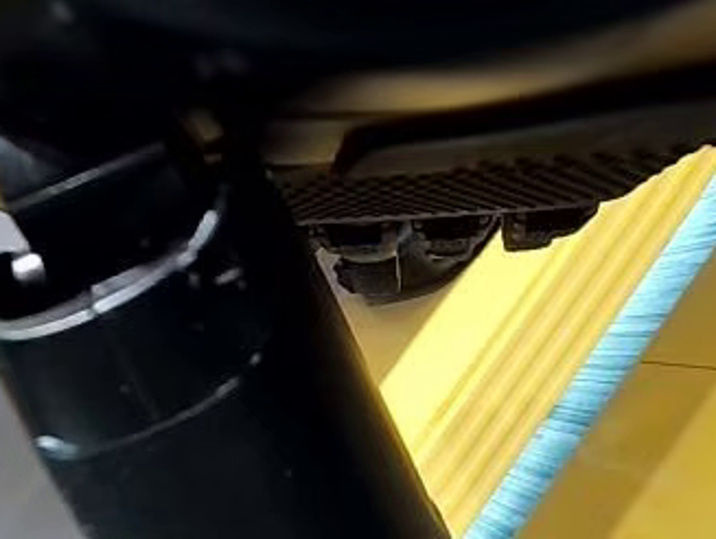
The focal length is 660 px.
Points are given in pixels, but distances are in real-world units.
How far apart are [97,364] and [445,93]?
3.8cm

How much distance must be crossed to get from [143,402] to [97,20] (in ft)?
0.10

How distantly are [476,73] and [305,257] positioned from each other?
0.074ft

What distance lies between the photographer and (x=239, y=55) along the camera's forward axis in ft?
0.18

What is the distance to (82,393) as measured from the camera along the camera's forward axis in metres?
0.06

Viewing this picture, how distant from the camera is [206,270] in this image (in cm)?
5.8

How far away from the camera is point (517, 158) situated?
0.07 m

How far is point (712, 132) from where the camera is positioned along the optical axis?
66mm

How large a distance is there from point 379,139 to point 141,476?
3.8cm

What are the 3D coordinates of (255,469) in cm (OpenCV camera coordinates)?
(-1.0, 1.9, 6.0)

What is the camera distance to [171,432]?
5.9 centimetres

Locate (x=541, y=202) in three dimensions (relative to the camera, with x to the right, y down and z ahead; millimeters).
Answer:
(22, -8, 80)

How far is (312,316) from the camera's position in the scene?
0.07 meters

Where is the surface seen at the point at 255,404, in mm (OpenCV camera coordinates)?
(-10, 12, 61)

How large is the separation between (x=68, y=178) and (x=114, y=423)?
0.02 meters

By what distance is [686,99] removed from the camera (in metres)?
0.06

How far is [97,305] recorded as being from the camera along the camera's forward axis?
5.7 centimetres

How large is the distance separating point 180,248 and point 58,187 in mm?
11
